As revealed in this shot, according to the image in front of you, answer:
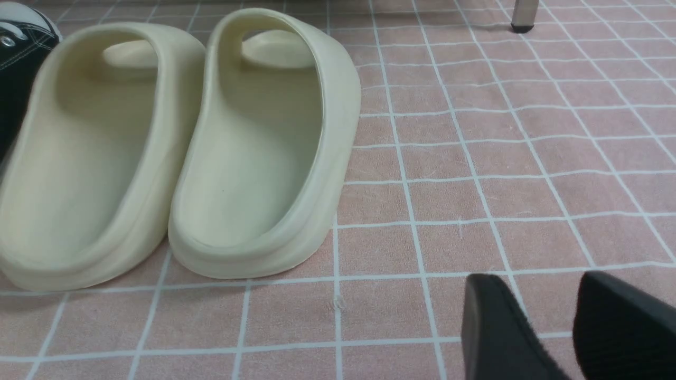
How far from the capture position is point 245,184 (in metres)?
0.325

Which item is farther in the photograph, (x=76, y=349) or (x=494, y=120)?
(x=494, y=120)

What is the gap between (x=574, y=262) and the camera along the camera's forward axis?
1.007 ft

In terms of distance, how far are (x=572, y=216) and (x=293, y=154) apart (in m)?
0.201

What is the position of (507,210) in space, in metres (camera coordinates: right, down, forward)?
(0.113, 0.009, 0.342)

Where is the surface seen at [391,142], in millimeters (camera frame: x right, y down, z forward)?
(36, -47, 405)

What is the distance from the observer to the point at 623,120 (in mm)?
410

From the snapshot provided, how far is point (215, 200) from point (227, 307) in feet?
0.231

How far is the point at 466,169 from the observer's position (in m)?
0.376

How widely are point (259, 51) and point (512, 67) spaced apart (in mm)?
250

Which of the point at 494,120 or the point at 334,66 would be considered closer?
the point at 334,66

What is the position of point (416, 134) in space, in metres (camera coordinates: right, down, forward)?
(0.059, -0.056, 0.412)

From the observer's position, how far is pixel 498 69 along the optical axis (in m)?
0.477

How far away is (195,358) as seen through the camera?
0.893 ft

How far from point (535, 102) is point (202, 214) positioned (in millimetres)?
308

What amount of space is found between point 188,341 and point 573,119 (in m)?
0.352

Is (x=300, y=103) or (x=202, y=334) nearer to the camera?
(x=202, y=334)

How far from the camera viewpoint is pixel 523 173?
370 mm

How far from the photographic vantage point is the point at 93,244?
0.290 meters

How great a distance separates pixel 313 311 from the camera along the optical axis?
0.947 feet

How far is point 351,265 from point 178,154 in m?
0.141
